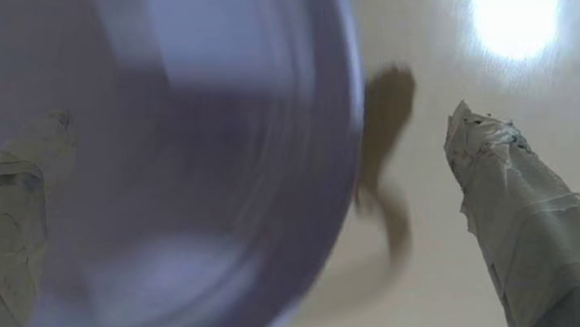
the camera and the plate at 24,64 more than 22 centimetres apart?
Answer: No
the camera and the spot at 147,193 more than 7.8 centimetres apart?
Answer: Yes
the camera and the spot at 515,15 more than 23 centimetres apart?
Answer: No
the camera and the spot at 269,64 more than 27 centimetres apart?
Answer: No
